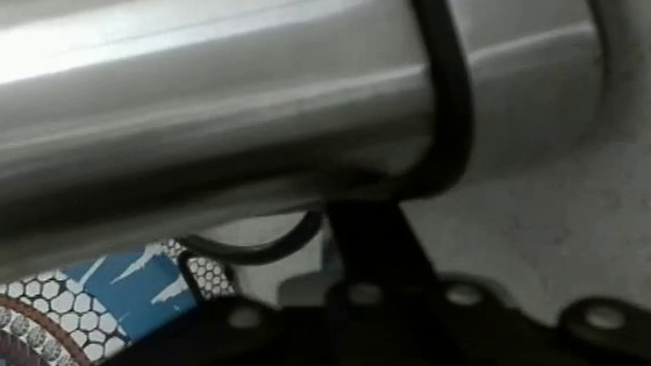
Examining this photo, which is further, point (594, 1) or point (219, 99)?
point (594, 1)

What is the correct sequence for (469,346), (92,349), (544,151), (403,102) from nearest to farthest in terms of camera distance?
(469,346)
(403,102)
(544,151)
(92,349)

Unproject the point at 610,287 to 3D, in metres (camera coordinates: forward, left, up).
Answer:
(0.181, -0.056, -0.021)

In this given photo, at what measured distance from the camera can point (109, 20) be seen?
0.123 m

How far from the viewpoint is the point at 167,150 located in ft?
0.413

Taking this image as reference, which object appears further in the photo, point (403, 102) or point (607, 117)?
point (607, 117)

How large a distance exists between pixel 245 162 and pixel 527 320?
1.86 inches

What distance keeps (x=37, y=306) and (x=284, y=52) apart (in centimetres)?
37.9

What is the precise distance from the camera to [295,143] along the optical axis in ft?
0.445

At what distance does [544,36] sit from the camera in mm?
147

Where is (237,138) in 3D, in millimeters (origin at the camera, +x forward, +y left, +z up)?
(130, 14, 7)

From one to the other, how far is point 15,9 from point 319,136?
51mm

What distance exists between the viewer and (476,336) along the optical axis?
0.121 m

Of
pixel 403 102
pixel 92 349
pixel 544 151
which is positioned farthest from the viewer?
pixel 92 349

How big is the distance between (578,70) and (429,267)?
4.2 cm

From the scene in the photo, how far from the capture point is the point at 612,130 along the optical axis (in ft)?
0.553

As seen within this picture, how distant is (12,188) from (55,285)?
1.221 ft

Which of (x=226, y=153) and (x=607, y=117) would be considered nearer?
(x=226, y=153)

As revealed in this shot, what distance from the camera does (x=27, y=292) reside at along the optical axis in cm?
47.0

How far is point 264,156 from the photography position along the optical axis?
0.134 meters

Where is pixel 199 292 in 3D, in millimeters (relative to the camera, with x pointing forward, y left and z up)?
(391, 59, -51)

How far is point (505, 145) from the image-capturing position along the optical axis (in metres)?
0.154
